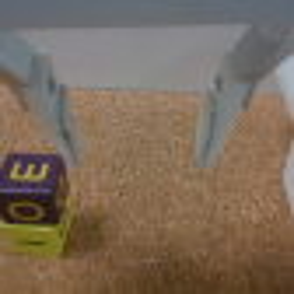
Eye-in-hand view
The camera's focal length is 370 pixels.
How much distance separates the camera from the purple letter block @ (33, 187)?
222 millimeters
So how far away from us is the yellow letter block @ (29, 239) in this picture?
253 millimeters
